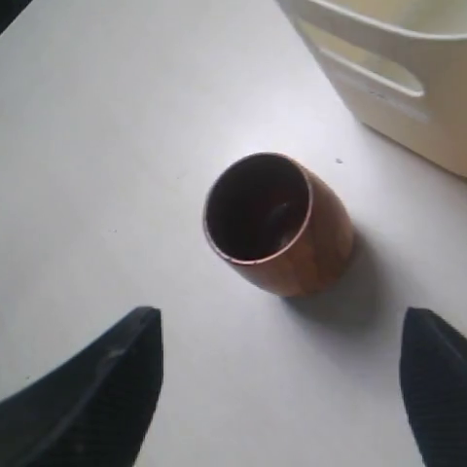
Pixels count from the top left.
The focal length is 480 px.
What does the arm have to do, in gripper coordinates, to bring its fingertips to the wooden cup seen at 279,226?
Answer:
Left: 0.1 in / down: 1.9 in / forward: 7.8 in.
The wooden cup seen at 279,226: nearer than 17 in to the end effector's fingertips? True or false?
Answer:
True.
